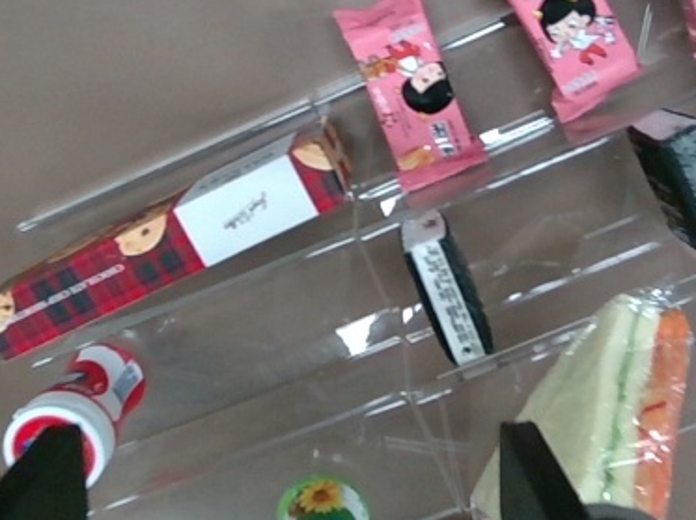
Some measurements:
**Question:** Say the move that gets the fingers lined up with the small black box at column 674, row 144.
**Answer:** 6.9 inches right / 1.8 inches up

